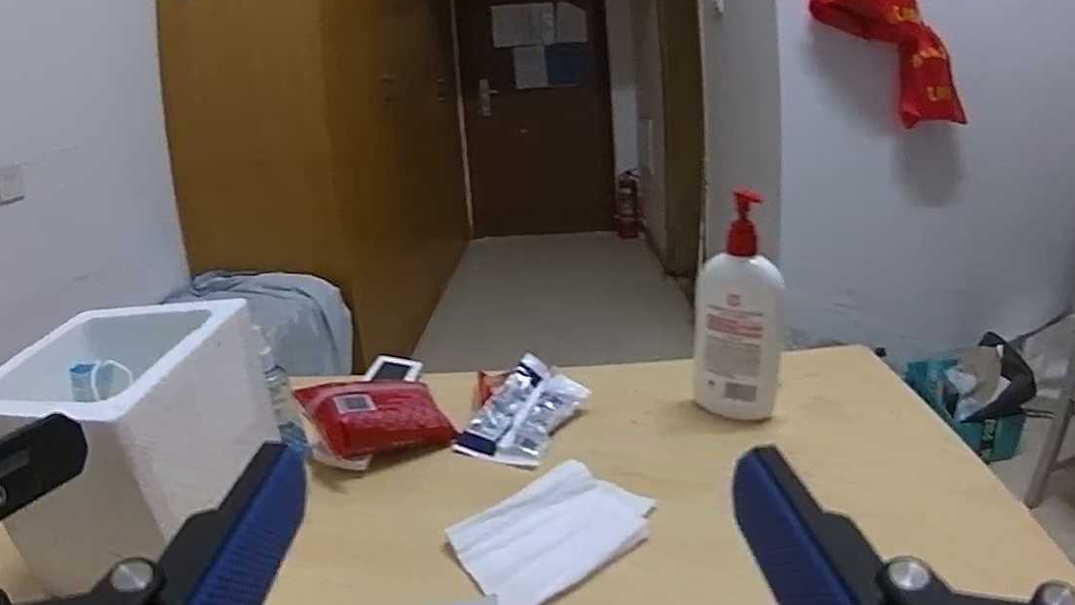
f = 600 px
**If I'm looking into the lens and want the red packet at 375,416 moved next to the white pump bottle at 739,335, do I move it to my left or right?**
left

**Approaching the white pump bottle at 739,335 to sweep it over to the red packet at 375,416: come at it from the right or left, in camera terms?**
right

